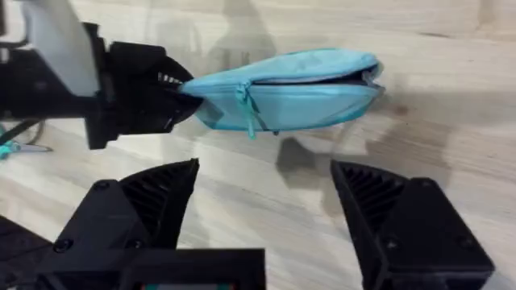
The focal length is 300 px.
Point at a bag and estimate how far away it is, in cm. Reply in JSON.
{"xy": [305, 89], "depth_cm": 28.1}
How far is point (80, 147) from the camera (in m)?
0.528
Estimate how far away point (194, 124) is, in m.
0.433
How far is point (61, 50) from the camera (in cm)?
19.3
